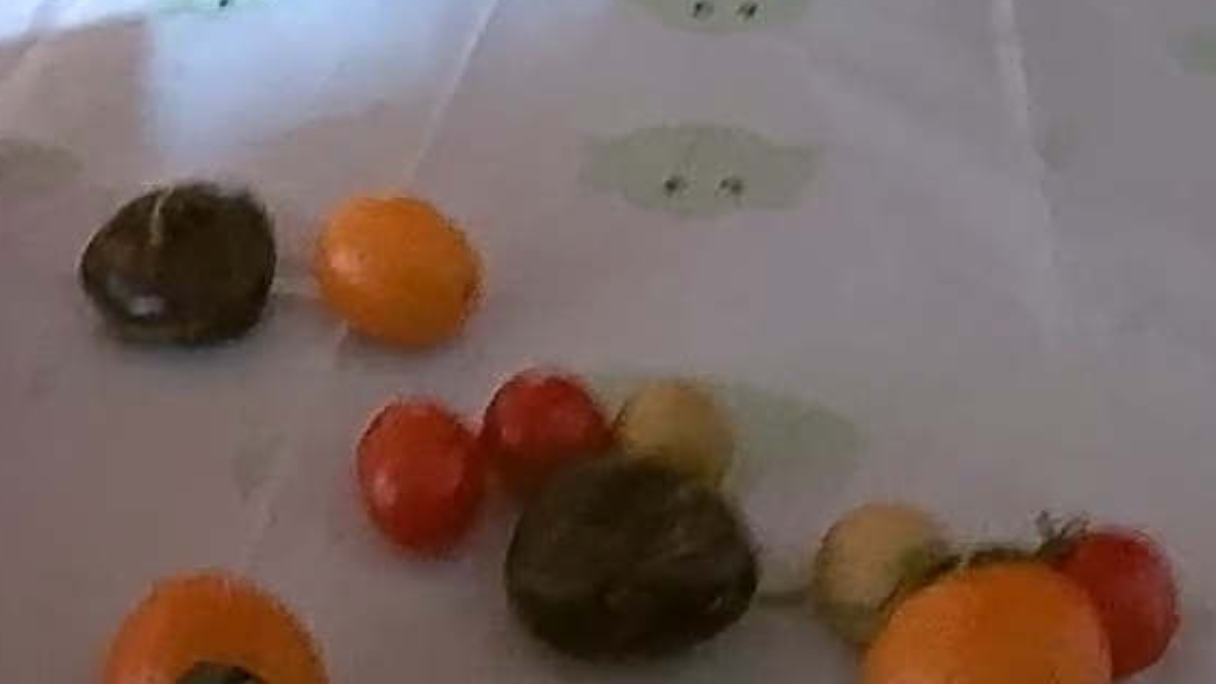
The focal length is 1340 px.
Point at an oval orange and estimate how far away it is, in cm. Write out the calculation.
Pixel: (389, 268)
Edge pixels: (346, 322), (449, 219)
Size in the image = sqrt((449 - 346)^2 + (322 - 219)^2) = 146 px
Real size: about 3.3 cm
Depth = focal length * real size / size in the image = 1340 * 3.3 / 146 = 30.3 cm
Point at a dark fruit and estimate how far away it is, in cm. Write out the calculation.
Pixel: (630, 561)
Edge pixels: (507, 558), (756, 558)
Size in the image = 756 - 507 = 249 px
Real size: about 4.5 cm
Depth = focal length * real size / size in the image = 1340 * 4.5 / 249 = 24.2 cm
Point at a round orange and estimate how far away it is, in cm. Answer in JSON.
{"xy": [982, 678], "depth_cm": 20.0}
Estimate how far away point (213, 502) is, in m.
0.258
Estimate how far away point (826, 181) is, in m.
0.351
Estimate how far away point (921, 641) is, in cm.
20.5
